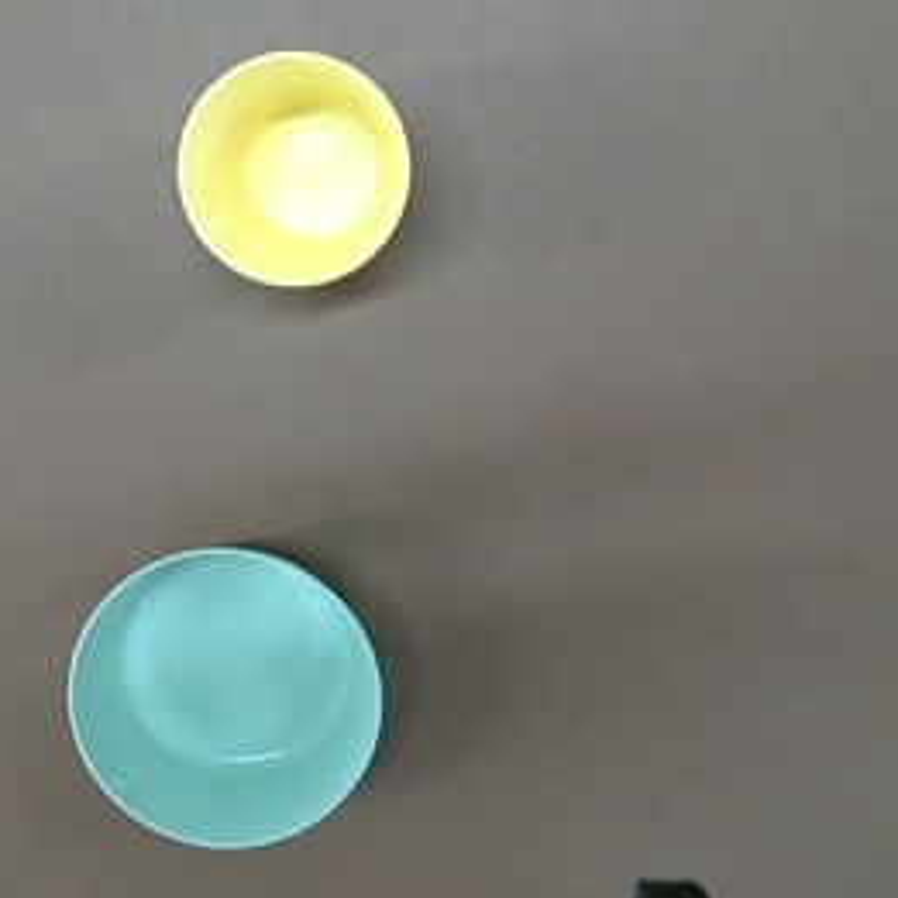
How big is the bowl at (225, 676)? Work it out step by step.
Real size ≈ 12.3 cm
Edge pixels: (70, 698), (380, 698)
Size in the image = 380 - 70 = 310 px
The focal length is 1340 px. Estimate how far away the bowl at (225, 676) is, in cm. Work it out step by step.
Distance = focal length · real size / size in the image = 1340 · 12.3 / 310 = 53.2 cm
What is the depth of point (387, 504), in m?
0.538
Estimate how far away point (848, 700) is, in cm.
54.4
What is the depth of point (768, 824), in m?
0.553
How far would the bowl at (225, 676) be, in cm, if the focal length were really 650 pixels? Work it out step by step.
Distance = focal length · real size / size in the image = 650 · 12.3 / 310 = 25.8 cm
